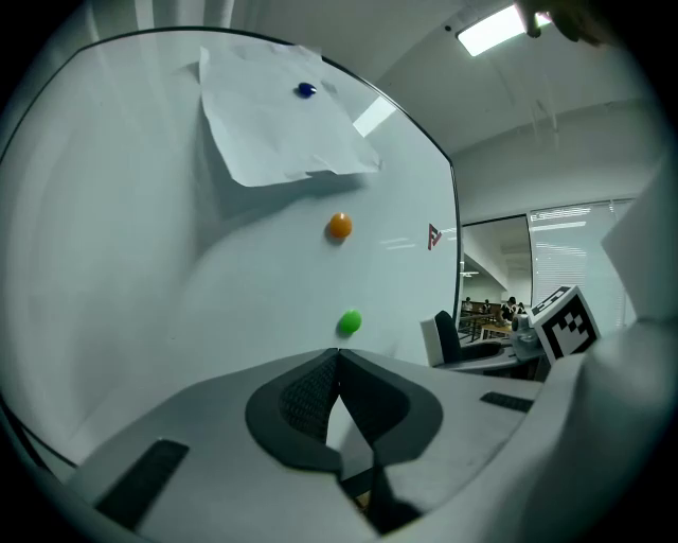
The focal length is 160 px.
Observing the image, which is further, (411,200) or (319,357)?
(411,200)

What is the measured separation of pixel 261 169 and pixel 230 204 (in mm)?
46

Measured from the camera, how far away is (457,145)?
168.0 centimetres

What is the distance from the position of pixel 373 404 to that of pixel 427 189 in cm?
39.1

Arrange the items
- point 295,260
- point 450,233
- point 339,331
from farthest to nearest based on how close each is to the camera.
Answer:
point 450,233 > point 339,331 > point 295,260

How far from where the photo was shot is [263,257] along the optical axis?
0.495 feet

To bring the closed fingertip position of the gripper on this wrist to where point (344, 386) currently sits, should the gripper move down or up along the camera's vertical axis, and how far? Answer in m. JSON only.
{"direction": "down", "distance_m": 0.022}

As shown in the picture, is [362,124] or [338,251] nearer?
[338,251]

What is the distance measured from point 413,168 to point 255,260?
0.34 metres

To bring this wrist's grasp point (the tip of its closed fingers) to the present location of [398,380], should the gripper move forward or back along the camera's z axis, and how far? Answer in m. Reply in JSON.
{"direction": "back", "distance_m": 0.045}

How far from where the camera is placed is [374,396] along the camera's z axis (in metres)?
0.07

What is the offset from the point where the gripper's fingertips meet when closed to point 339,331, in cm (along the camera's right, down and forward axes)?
(-0.6, 2.1, 8.3)

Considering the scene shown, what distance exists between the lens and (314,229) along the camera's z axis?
0.582 feet

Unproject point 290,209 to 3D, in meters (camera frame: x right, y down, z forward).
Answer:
(-0.052, -0.068, 0.164)

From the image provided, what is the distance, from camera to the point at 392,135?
25.6 centimetres

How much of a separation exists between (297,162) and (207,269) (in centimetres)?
14.1

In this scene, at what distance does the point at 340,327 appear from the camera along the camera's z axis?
0.19 metres

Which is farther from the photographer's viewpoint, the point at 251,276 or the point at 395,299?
the point at 395,299

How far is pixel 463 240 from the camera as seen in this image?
1999mm

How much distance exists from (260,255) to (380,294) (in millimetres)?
168

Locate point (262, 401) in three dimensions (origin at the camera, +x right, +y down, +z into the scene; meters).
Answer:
(-0.030, 0.051, 0.049)

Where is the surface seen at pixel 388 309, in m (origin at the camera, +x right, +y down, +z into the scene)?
(0.076, 0.057, 0.236)

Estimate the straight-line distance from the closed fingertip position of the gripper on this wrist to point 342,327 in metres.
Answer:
0.08

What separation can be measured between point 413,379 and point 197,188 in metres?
0.22

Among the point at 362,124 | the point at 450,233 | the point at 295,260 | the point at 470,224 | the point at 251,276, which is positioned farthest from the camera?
the point at 470,224

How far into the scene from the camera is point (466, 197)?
183.7 cm

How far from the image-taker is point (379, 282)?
227 mm
